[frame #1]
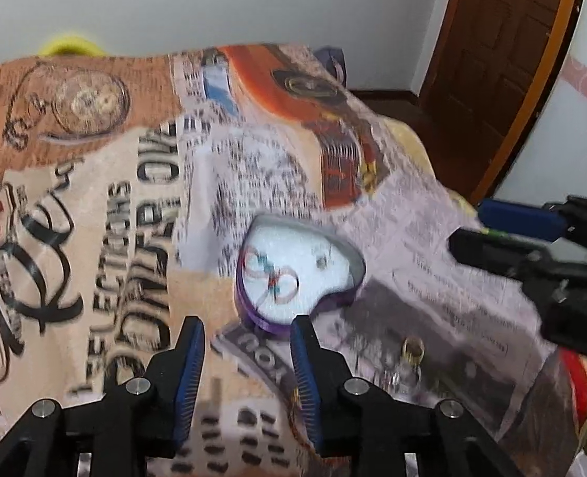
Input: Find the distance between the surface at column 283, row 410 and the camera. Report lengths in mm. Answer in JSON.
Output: {"result_mm": 181}
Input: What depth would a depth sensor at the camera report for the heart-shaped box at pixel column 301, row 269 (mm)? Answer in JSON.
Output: {"result_mm": 242}
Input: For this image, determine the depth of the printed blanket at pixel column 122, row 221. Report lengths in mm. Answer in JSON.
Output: {"result_mm": 256}
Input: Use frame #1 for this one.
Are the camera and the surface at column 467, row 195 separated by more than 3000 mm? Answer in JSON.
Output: {"result": false}
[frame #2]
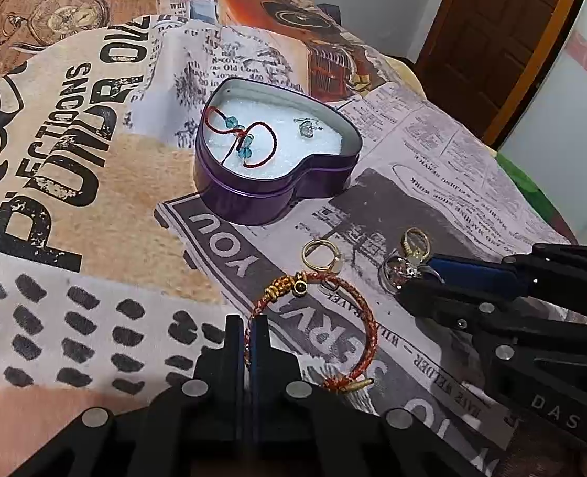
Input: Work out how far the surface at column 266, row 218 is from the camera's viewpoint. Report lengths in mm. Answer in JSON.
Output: {"result_mm": 173}
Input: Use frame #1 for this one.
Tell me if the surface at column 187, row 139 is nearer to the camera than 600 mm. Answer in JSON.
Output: {"result": true}
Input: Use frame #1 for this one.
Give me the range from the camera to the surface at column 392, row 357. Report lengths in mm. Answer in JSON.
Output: {"result_mm": 223}
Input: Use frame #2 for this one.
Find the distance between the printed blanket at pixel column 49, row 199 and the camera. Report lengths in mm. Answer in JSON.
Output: {"result_mm": 104}
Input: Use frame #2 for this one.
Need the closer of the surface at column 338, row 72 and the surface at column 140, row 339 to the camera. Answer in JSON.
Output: {"result": "surface at column 140, row 339"}
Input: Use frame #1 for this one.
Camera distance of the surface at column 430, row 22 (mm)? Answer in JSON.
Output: {"result_mm": 1615}
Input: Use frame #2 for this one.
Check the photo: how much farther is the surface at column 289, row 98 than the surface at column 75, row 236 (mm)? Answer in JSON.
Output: {"result_mm": 99}
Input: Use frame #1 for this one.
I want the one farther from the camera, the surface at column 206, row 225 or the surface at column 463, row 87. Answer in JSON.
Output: {"result": "surface at column 463, row 87"}
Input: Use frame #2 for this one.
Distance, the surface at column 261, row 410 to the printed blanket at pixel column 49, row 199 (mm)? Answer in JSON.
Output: {"result_mm": 115}
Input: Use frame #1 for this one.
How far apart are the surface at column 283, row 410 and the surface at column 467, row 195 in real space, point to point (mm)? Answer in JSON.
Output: {"result_mm": 1625}
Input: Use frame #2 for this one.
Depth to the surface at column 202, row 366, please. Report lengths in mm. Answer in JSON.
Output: {"result_mm": 87}
